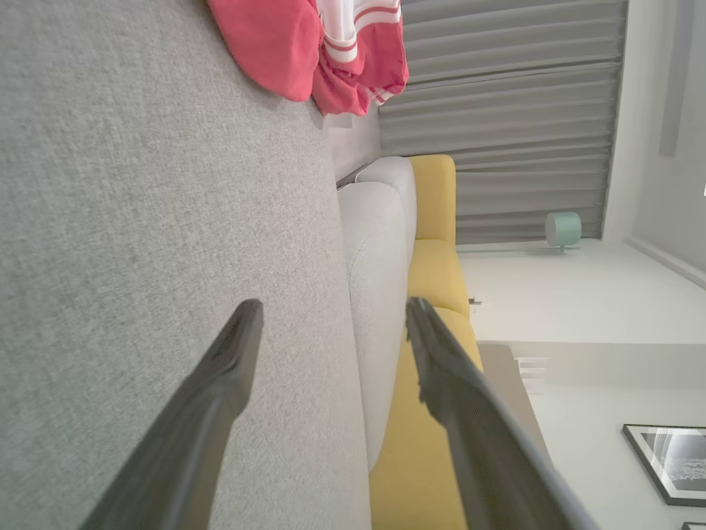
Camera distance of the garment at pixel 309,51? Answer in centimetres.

20.0 cm or so.

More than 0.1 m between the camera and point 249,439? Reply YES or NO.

YES.

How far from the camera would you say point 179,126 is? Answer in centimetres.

Estimated at 14.6 cm.

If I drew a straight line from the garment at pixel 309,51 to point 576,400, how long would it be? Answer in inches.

~86.9 in

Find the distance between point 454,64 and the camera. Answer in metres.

Point 454,64 sits about 3.315 m away.

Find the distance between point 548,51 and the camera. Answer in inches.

Around 124.3 in.

